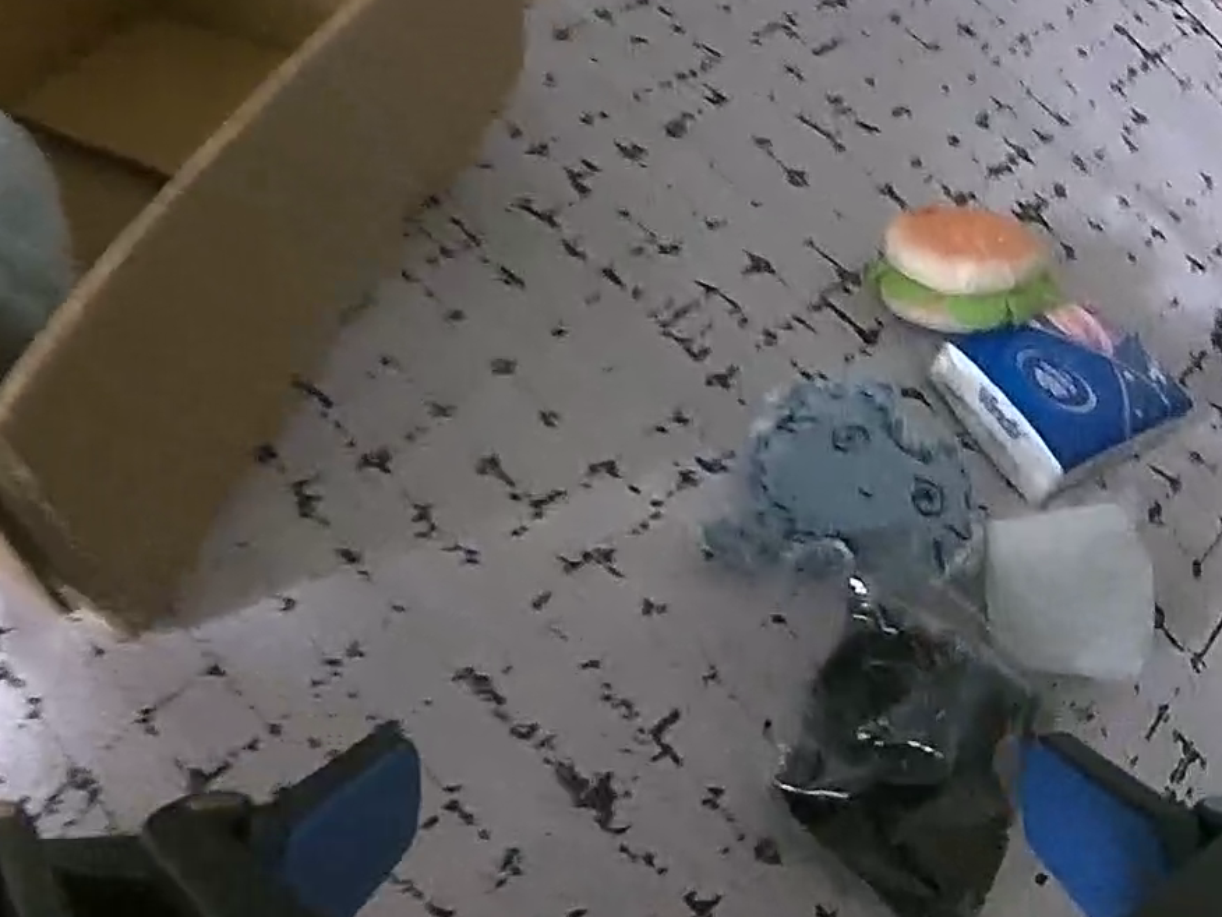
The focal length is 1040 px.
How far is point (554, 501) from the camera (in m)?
0.25
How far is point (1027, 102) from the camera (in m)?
0.38
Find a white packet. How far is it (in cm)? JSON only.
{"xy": [1073, 586], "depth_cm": 24.1}
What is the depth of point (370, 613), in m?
0.23
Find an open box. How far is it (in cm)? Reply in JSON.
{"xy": [348, 126], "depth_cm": 20.2}
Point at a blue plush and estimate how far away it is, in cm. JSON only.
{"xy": [850, 482], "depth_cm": 24.7}
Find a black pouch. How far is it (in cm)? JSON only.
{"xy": [907, 765], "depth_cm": 20.9}
